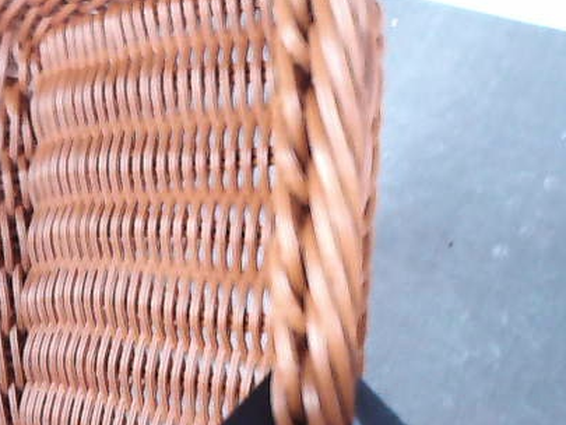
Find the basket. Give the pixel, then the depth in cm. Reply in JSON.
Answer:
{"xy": [115, 234], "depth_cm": 20.7}

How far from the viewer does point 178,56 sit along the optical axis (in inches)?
7.86

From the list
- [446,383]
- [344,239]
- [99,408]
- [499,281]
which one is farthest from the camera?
[499,281]

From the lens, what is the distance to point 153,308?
0.191 metres

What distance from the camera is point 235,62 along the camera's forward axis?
0.186 meters

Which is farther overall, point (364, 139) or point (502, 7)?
point (502, 7)

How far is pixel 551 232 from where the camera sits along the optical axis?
1.682 ft

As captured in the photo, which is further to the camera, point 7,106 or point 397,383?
point 397,383

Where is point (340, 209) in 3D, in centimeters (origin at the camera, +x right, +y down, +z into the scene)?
(0.8, -0.1, 9.2)

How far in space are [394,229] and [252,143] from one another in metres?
0.375

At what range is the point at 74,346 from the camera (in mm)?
212

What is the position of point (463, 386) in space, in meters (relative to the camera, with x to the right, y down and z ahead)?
(0.133, 0.128, 0.451)

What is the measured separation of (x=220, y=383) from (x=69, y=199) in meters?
0.094

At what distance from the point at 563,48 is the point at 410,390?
387 millimetres

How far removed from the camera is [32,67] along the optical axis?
0.242m

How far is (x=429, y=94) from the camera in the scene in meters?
0.616

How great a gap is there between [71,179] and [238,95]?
7.7cm

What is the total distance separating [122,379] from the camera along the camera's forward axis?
19.5 centimetres
